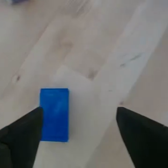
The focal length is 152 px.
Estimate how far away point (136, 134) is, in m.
0.08
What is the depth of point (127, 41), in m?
0.20
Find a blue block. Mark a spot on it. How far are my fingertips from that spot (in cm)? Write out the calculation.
Where the fingertips would meet: at (79, 111), depth ≈ 11.0 cm
Blue block: at (53, 114), depth ≈ 17.3 cm
Forward = object depth − fingertip depth = 17.3 − 11.0 = 6.3 cm
Right of the fingertips ≈ -2.3 cm
Down from the fingertips ≈ 1.4 cm
Straight-line distance = √(forward² + right² + down²) = √(6.3² + (-2.3)² + 1.4²) = 6.9 cm
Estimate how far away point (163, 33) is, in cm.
19.7
